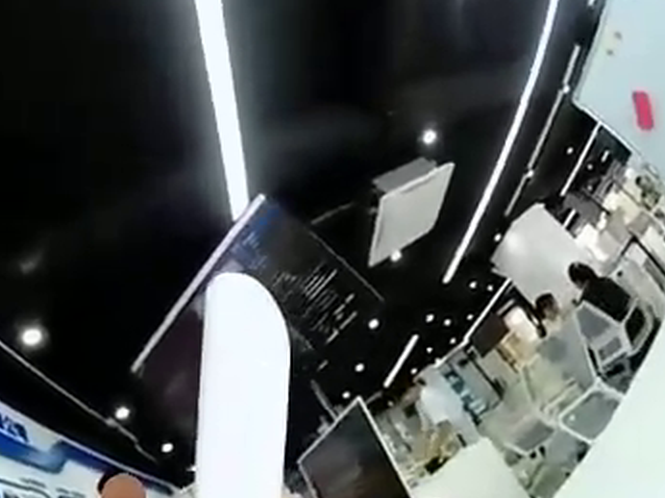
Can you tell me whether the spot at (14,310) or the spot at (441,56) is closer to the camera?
the spot at (14,310)

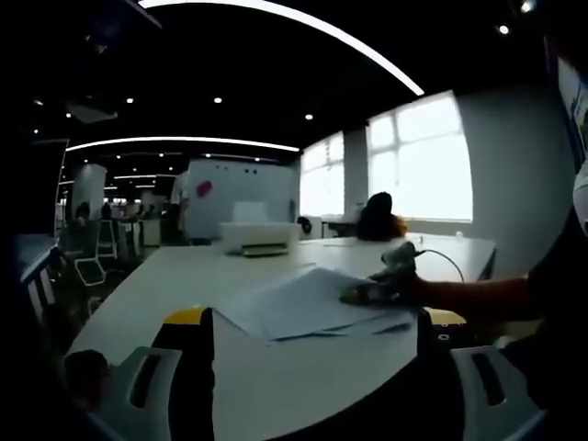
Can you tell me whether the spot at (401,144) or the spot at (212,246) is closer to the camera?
the spot at (212,246)

